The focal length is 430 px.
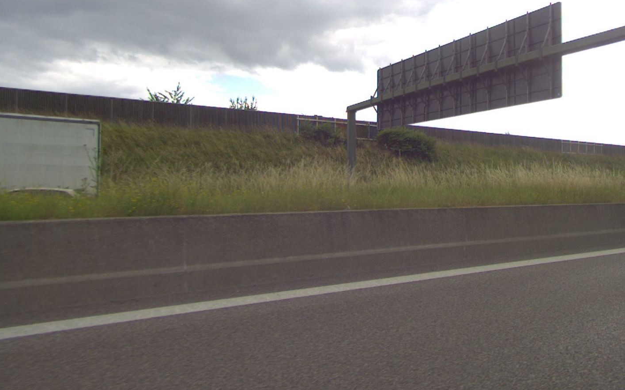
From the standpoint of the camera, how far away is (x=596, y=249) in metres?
8.47

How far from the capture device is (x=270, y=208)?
625cm

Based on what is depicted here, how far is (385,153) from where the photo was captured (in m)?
42.1

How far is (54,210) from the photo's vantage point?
534cm

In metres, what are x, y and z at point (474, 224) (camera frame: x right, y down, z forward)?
(3.02, 0.52, 8.02)

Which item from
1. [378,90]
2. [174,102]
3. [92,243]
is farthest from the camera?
[174,102]

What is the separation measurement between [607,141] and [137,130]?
7388cm

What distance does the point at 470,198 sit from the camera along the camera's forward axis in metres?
8.45

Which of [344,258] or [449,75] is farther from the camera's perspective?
[449,75]

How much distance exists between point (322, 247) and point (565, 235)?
5.99 m

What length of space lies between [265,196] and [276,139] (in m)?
31.8

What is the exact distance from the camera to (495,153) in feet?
167

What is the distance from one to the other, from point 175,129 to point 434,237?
1195 inches

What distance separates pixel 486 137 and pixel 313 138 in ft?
85.6

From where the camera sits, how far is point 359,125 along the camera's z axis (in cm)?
4476

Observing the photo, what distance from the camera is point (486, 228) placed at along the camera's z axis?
8181 millimetres

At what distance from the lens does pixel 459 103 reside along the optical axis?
24.3 m

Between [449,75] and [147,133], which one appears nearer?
[147,133]

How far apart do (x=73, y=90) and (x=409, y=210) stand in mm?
33171

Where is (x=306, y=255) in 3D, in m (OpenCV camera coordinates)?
(-0.09, 0.83, 6.29)

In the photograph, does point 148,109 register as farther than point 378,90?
Yes

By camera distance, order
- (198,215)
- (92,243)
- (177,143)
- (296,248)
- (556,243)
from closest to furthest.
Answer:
(92,243) → (198,215) → (296,248) → (556,243) → (177,143)

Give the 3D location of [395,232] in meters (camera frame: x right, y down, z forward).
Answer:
(1.38, 0.59, 7.15)
